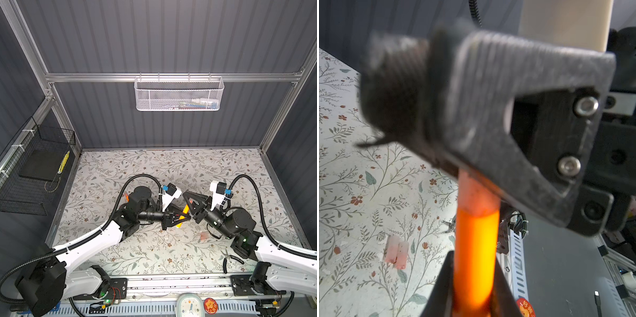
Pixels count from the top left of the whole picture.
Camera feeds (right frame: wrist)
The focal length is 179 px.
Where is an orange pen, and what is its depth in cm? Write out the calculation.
Pixel: (476, 255)
Opposite edges: (455, 243), (496, 245)
Size in the image = sqrt((496 - 455)^2 + (245 - 243)^2) = 41 px
Real size ≈ 1.5 cm
Depth = focal length * real size / size in the image = 179 * 1.5 / 41 = 6.5 cm
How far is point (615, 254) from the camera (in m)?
0.639
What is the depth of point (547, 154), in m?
0.071
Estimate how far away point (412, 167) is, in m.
0.428
